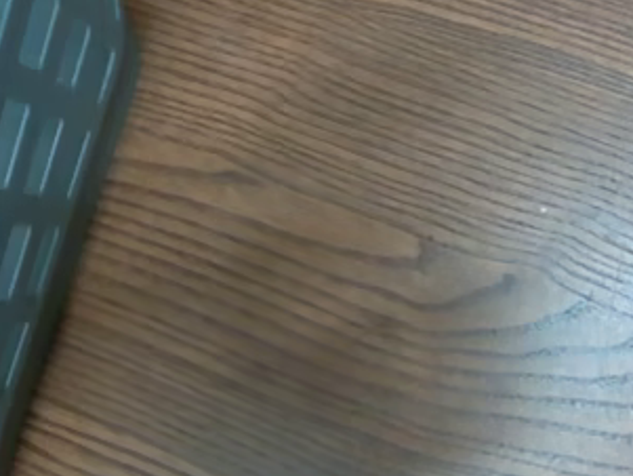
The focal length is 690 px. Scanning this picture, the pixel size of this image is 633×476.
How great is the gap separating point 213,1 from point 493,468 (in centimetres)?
22.7

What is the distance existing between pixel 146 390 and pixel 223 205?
86 millimetres

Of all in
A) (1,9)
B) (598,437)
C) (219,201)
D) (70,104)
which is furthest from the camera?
(219,201)

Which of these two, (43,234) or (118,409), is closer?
(43,234)

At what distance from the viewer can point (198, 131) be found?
0.296m

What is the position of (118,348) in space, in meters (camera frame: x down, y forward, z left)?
(0.048, 0.297, 0.084)

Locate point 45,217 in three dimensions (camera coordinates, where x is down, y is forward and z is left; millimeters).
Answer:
(-7, 240, 93)

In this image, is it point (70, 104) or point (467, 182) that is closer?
point (70, 104)

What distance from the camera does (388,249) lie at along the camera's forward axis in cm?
28.0

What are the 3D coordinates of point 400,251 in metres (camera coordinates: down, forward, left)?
(0.006, 0.279, -0.035)

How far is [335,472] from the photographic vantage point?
278 mm

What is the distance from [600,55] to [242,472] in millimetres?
225

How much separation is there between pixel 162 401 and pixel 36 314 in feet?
0.211

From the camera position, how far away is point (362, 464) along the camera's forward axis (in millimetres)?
276

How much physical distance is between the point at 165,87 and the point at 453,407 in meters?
0.181

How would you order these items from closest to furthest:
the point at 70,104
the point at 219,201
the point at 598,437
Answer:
the point at 70,104, the point at 598,437, the point at 219,201

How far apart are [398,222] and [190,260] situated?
90 millimetres

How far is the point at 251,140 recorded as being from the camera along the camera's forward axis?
29.2 centimetres

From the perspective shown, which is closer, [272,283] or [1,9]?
[1,9]

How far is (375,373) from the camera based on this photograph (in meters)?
0.278

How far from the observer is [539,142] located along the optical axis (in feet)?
0.893

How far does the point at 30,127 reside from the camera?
21.3cm

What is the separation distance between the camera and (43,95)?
21.6 cm
